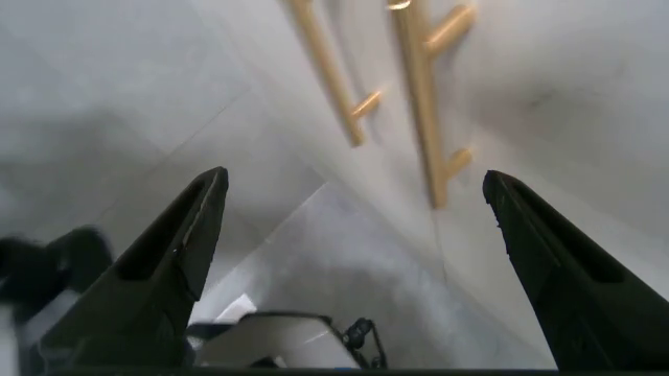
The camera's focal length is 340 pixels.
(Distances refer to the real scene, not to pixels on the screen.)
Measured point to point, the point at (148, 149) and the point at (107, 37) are 0.19 m apart.
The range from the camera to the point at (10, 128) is 0.45 m.
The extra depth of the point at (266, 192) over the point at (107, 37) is 0.36 m.
